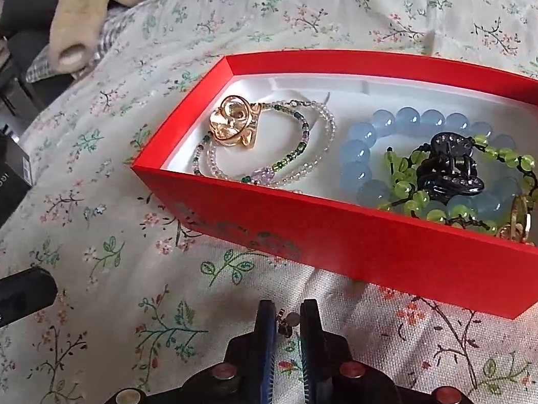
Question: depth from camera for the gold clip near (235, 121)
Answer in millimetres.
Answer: 148

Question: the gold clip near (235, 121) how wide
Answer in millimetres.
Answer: 25

